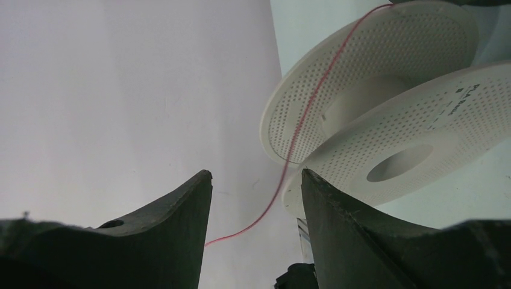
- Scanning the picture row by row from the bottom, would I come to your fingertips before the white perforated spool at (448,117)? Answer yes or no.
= Yes.
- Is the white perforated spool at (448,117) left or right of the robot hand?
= right
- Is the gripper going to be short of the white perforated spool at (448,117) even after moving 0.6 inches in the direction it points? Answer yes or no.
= Yes.
